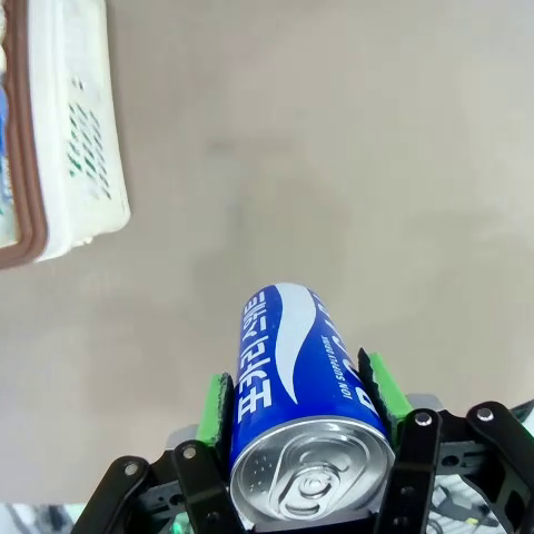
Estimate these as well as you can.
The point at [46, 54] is 184 mm above the tabletop.
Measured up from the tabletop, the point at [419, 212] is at 0 mm.
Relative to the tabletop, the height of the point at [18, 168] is 203 mm.
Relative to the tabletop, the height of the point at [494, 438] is 325 mm.
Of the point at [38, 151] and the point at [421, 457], the point at [38, 151] is lower.
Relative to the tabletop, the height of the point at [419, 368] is 0 mm.
